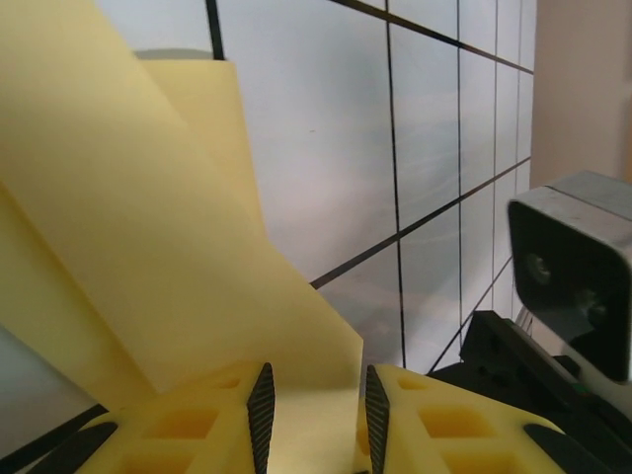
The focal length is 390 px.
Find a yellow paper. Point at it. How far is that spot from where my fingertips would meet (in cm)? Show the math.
Where the fingertips would meet: pixel (320, 381), depth: about 9.4 cm
Yellow paper: pixel (111, 177), depth: about 7.6 cm
Forward = object depth - fingertip depth = 7.6 - 9.4 = -1.8 cm
Right of the fingertips: about -4.1 cm
Down from the fingertips: about -4.6 cm
Straight-line distance = sqrt(forward^2 + right^2 + down^2) = sqrt((-1.8)^2 + (-4.1)^2 + (-4.6)^2) = 6.4 cm
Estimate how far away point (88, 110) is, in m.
0.073
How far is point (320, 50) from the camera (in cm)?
13.5
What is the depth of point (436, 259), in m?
0.245
